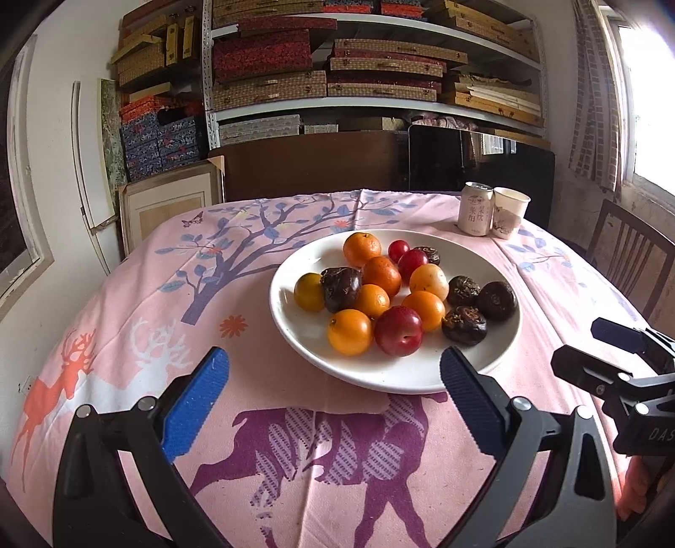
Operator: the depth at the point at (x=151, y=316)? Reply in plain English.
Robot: Approximately 25.6 centimeters.
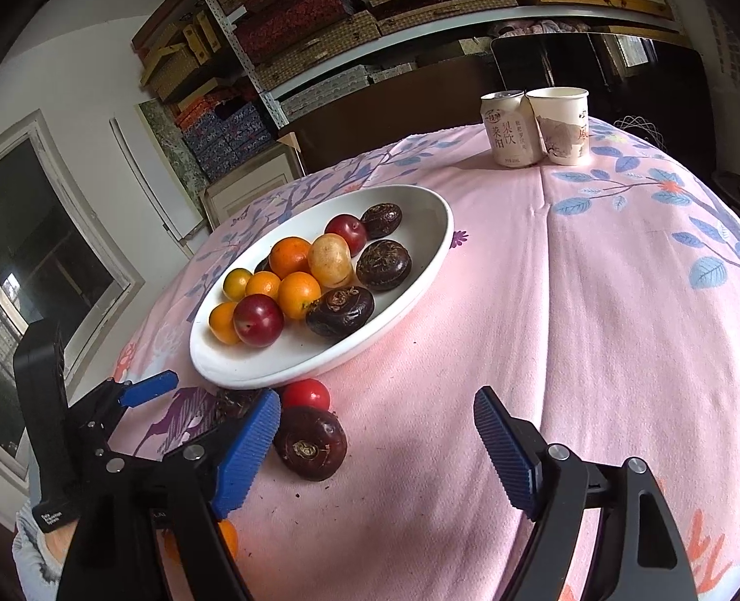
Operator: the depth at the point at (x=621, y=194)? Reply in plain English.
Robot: Approximately 18.4 centimeters.
